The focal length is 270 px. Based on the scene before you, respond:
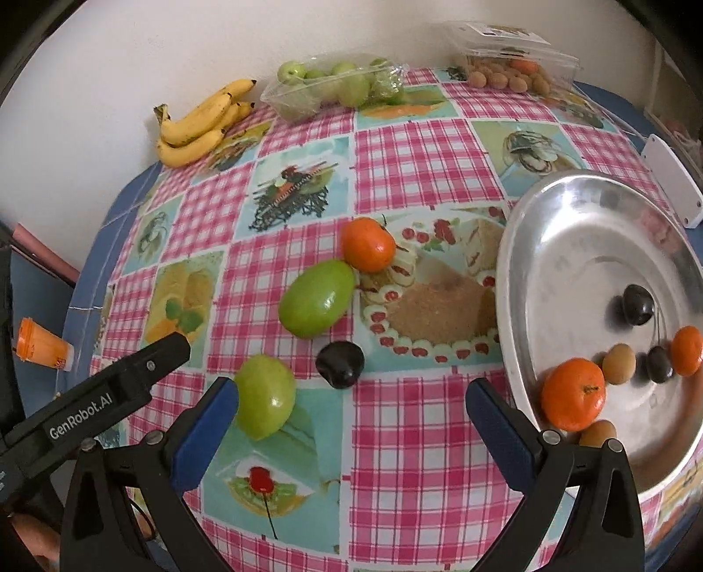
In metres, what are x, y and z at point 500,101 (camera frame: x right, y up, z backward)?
(0.179, 0.240, -0.217)

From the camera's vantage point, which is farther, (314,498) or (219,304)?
(219,304)

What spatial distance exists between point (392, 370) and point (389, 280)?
0.058 m

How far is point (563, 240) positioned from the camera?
146 millimetres

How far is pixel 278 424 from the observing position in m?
0.140

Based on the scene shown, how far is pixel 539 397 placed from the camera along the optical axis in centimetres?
11.5

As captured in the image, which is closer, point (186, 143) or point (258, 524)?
point (258, 524)

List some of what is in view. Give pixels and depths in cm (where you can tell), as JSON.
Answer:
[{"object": "larger green fruit", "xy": [317, 297], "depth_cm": 15.1}, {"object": "dark plum", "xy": [339, 364], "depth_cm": 14.3}, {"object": "white box", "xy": [672, 185]}, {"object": "orange cup", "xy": [42, 343]}, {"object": "steel plate", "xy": [549, 198], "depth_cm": 13.7}]

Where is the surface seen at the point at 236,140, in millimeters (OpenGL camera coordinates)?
(-177, 251, -336)

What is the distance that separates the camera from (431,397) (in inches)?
5.57

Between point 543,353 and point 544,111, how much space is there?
0.953ft

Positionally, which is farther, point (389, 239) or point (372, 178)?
point (372, 178)

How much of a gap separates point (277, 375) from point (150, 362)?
7.0 cm

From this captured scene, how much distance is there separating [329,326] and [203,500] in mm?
175

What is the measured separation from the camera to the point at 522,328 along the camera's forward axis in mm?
132

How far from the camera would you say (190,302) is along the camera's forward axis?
8.80 inches

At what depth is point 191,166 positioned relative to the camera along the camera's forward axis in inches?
13.91

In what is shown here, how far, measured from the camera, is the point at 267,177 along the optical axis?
0.260 m
